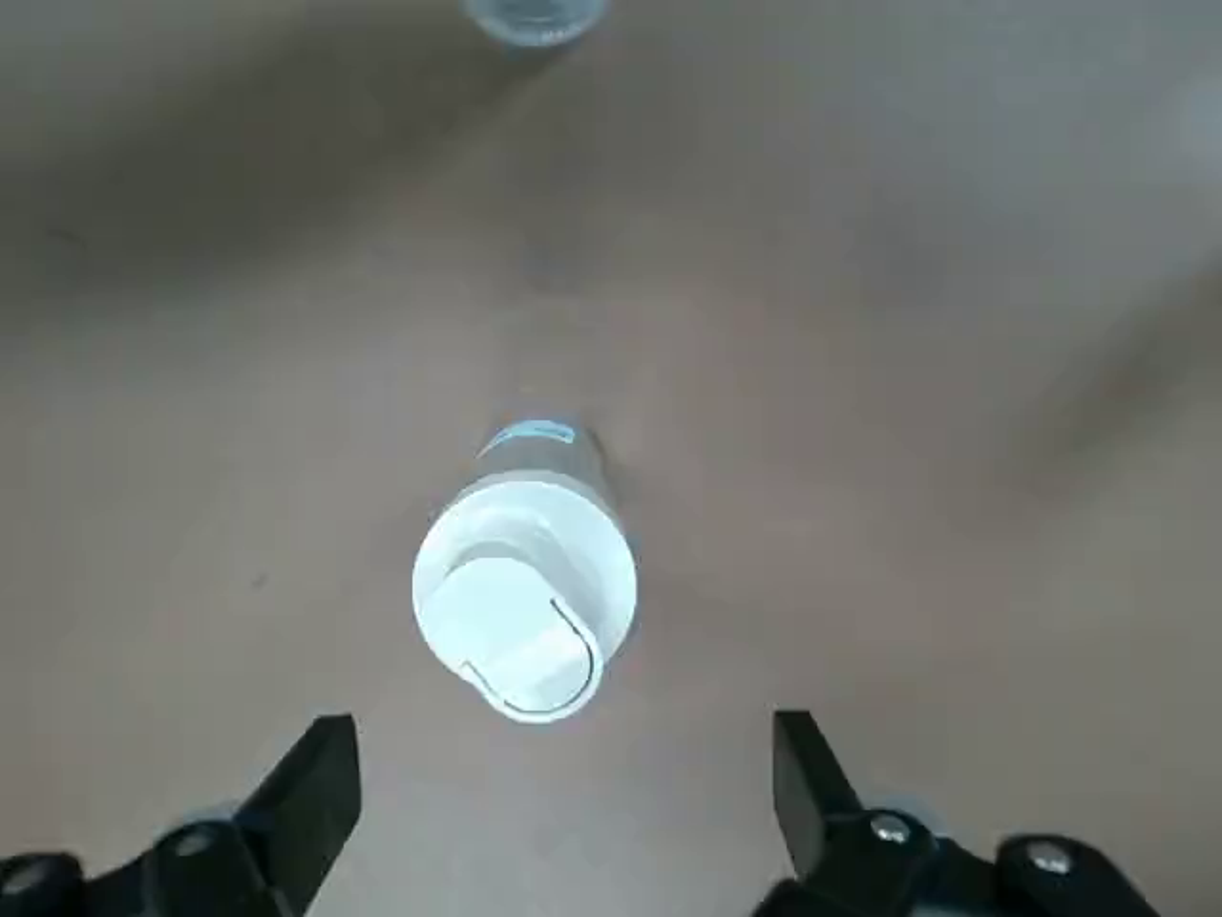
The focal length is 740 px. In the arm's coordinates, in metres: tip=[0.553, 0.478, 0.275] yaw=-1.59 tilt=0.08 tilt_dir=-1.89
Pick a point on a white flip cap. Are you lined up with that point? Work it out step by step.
White flip cap: pixel (527, 604)
Going straight down, the gripper lands at: (571, 688)
Gap right in the image ≈ -0.009 m
Gap up in the image ≈ 0.021 m
Image right, in the arm's axes = (cos(yaw), sin(yaw)) = (cos(-1.59), sin(-1.59)) = (-0.019, -1.000)
Image up, in the arm's axes = (-sin(yaw), cos(yaw)) = (1.000, -0.019)
Move = gap right × image right + gap up × image up = -0.009 × (-0.019, -1.000) + 0.021 × (1.000, -0.019) = (0.021, 0.009) m
Target = tip + move = (0.553, 0.478) + (0.021, 0.009) = (0.574, 0.487) m
Length of the move = √(0.021² + 0.009²) = 0.023 m
Lined up (within 0.02 m)? 0.023 ≥ 0.02, so no
